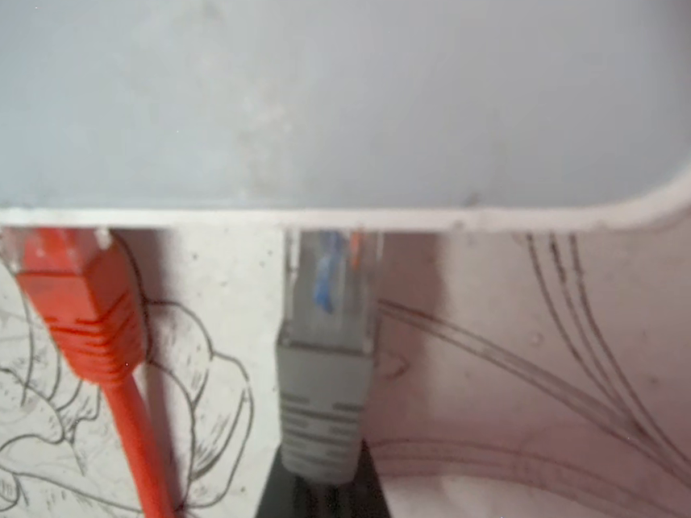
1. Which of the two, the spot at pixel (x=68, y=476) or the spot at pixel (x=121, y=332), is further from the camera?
the spot at pixel (x=68, y=476)
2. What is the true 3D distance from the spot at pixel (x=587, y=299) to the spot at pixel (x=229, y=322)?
about 5.5 cm
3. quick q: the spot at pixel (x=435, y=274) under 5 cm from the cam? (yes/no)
no
